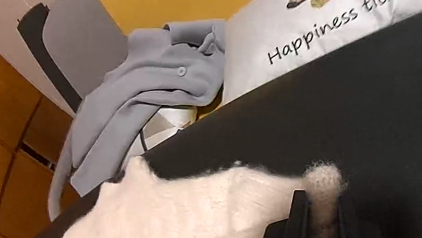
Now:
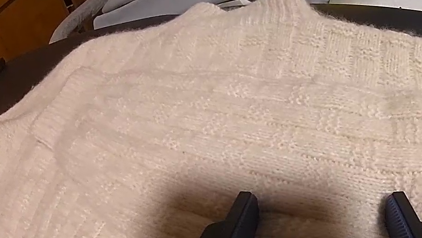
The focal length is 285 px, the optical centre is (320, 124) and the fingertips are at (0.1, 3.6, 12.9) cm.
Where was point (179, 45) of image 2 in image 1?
[103, 230]
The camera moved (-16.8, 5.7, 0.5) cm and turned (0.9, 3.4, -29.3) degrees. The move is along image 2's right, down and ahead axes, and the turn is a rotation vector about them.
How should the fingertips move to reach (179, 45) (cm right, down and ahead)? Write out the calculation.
In image 1: (103, 230)
Lens distortion: too large to triangulate
Depth: about 20.4 cm
Right of the camera: about -11.4 cm
Down from the camera: about -6.3 cm
From the fingertips = (right, down, depth) - fingertips = (-11.4, -6.3, 20.4) - (0.1, 3.6, 12.9) = (-11.5, -9.9, 7.5) cm
Would closing now pinch that exact spot? no
